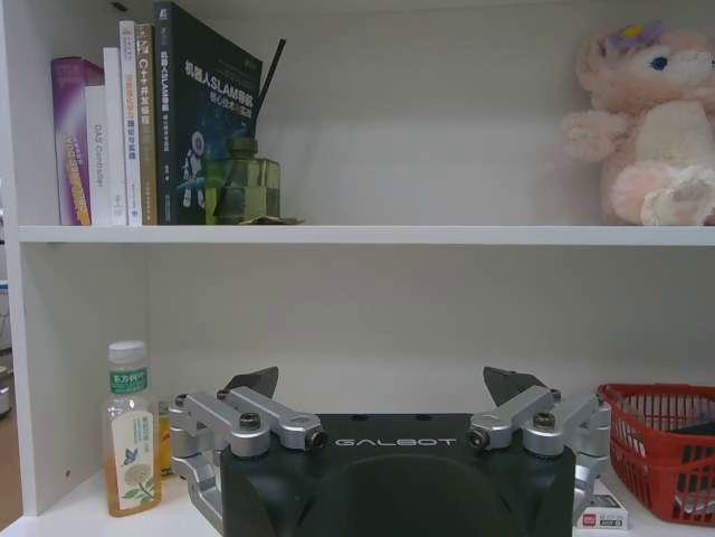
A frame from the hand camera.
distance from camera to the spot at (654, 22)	22 inches
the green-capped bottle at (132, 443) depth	20 inches
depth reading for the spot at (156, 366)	29 inches
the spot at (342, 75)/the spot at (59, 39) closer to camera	the spot at (59, 39)
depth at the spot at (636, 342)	26 inches
